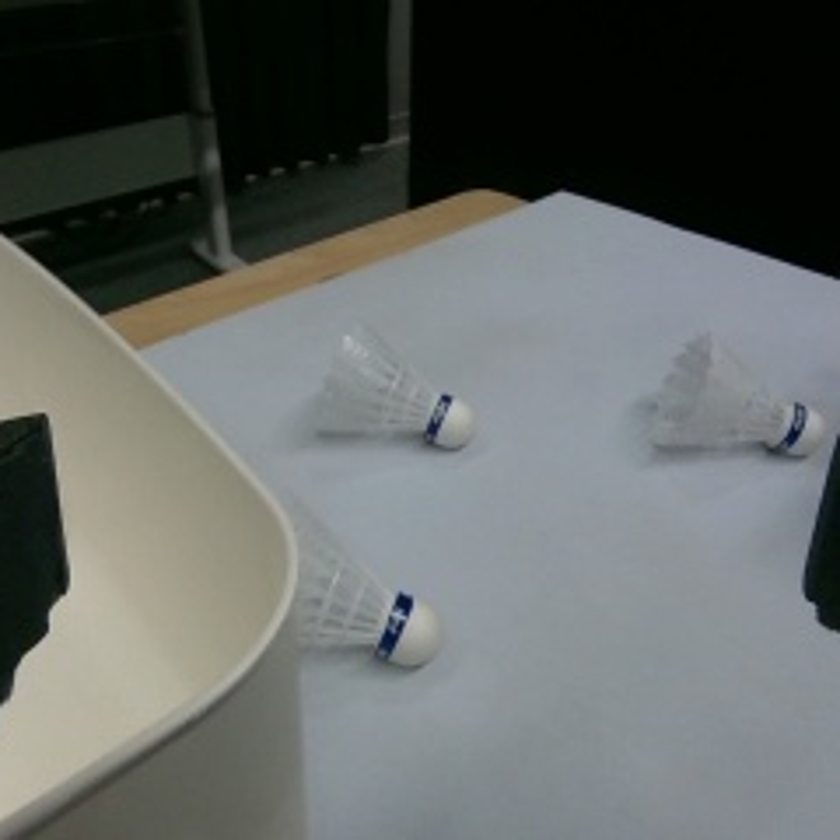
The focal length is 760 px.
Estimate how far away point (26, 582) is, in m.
0.082
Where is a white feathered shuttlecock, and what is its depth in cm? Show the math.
Pixel: (355, 614)
Opposite edges: (311, 645), (366, 573)
Apparent size = √((366 - 311)² + (645 - 573)²) = 91 px
True size ≈ 3.4 cm
Depth = focal length × true size / apparent size = 760 × 3.4 / 91 = 28.4 cm
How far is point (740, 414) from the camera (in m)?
0.377
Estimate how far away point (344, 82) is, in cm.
264.0
